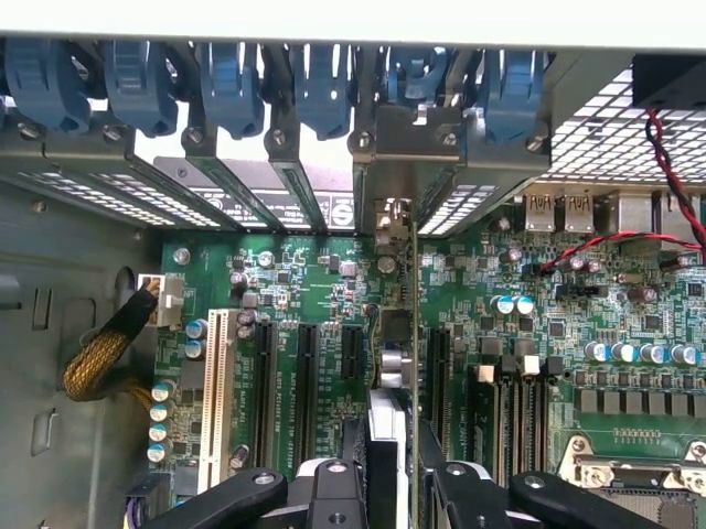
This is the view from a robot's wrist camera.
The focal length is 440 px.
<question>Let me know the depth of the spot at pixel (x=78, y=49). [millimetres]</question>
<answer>~93 millimetres</answer>
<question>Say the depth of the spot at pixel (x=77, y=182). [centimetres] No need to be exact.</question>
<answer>~13 centimetres</answer>
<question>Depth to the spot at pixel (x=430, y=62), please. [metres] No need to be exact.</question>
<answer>~0.10 metres</answer>
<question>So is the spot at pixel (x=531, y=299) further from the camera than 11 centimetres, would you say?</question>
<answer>yes</answer>
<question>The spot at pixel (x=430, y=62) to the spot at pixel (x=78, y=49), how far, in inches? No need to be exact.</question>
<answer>~3 inches</answer>
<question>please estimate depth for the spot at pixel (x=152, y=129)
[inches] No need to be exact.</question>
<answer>~4 inches</answer>
